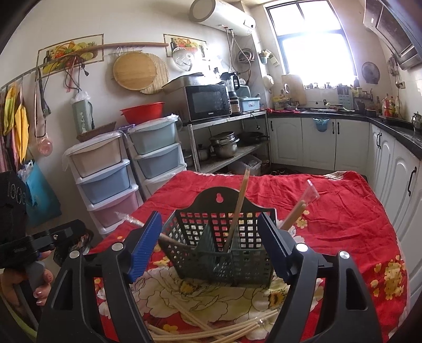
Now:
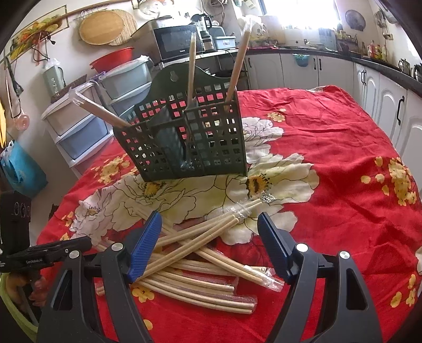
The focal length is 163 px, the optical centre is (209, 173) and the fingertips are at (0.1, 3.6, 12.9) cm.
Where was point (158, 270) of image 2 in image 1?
out of view
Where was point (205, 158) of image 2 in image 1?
[238, 271]
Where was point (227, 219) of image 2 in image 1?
[252, 325]
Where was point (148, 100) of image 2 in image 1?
[190, 210]
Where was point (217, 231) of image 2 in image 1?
[244, 332]
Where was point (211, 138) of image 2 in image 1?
[247, 260]
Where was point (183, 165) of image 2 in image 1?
[215, 268]
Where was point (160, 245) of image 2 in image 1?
[197, 337]
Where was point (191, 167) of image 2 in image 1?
[223, 271]
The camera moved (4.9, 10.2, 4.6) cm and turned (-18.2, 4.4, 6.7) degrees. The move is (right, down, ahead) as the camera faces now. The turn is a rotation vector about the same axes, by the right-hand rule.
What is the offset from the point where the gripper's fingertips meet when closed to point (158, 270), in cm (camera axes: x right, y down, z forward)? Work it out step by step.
Match in image 1: out of view, so can't triangulate
Estimated depth: about 13.8 cm
Right of the camera: about -5.2 cm
Down from the camera: about 9.8 cm
From the fingertips = (right, down, depth) - fingertips = (-5.2, 9.8, 13.8) - (0.1, 3.6, 12.9) = (-5.3, 6.2, 0.9) cm
Between the fingers? no
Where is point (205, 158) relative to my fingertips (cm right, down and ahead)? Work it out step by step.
Match in image 1: (238, 271)
Lens distortion: too large to triangulate
Estimated depth: about 21.5 cm
Right of the camera = (x - centre x) * depth / focal length = (205 - 209) * 21.5 / 163 = -0.5 cm
Down from the camera = (y - centre y) * depth / focal length = (158 - 173) * 21.5 / 163 = -2.0 cm
From the fingertips = (right, down, depth) - fingertips = (-0.5, -2.0, 21.5) - (0.1, 3.6, 12.9) = (-0.6, -5.6, 8.6) cm
Between the fingers? no
